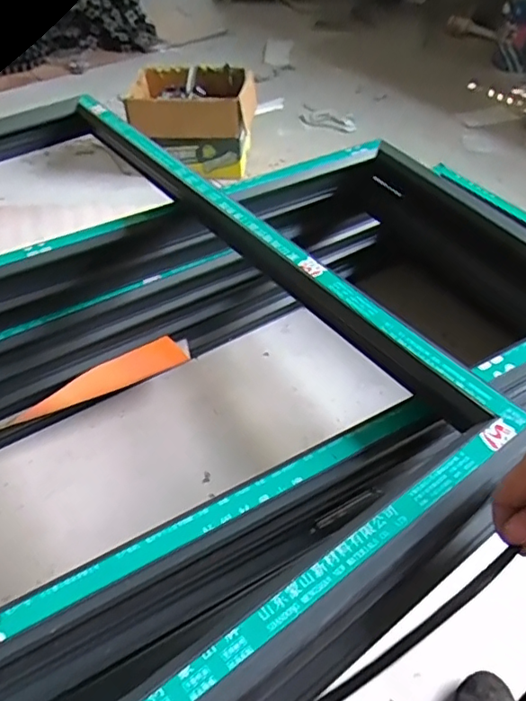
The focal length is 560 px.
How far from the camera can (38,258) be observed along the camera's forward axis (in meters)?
0.80

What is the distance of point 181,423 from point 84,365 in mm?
215

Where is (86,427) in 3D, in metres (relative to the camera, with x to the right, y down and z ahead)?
(-0.337, 0.147, 1.067)

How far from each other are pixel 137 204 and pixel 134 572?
4.261 feet

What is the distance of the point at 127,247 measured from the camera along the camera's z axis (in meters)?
0.84

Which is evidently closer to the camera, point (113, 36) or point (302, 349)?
point (302, 349)

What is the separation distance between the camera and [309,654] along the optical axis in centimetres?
38.9

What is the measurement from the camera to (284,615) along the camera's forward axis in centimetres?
37.9

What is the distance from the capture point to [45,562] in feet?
2.92

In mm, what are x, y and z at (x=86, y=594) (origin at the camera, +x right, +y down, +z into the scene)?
(-144, 200, 456)

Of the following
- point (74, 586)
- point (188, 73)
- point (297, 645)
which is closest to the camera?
point (297, 645)

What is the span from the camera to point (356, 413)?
106.0cm

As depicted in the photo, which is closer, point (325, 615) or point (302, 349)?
point (325, 615)

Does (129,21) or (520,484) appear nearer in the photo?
(520,484)

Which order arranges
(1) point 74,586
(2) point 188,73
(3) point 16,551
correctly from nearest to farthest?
(1) point 74,586
(3) point 16,551
(2) point 188,73

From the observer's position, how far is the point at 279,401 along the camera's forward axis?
112.7 centimetres

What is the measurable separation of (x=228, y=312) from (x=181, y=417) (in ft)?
0.74

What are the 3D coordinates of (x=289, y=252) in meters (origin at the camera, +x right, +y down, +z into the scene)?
(0.032, -0.117, 0.663)

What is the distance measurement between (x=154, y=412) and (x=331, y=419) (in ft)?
1.13

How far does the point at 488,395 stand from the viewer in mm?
505

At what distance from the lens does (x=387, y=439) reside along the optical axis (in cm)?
55.8

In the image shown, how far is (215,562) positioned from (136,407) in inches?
24.49

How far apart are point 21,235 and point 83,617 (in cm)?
125.9
